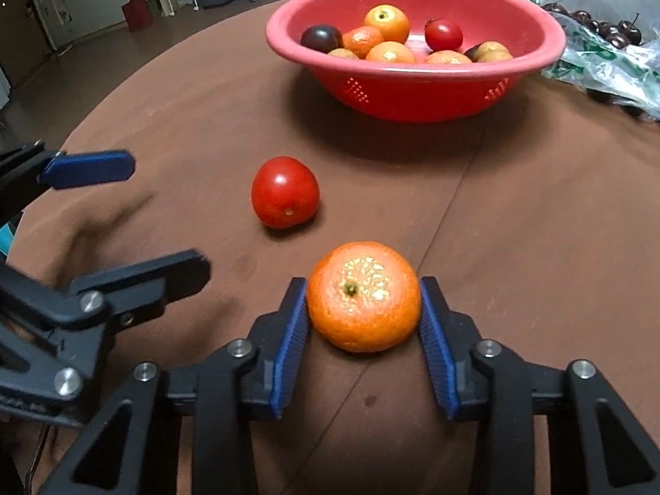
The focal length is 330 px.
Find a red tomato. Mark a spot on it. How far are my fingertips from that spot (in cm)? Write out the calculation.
Where the fingertips would meet: pixel (365, 295), depth ≈ 12.9 cm
Red tomato: pixel (284, 192), depth ≈ 13.5 cm
Forward = object depth − fingertip depth = 13.5 − 12.9 = 0.6 cm
Right of the fingertips ≈ -3.4 cm
Down from the fingertips ≈ -4.2 cm
Total distance = √(forward² + right² + down²) = √(0.6² + (-3.4)² + (-4.2)²) = 5.4 cm
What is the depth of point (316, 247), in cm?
14.1
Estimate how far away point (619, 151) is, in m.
0.158
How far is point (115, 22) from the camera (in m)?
2.250
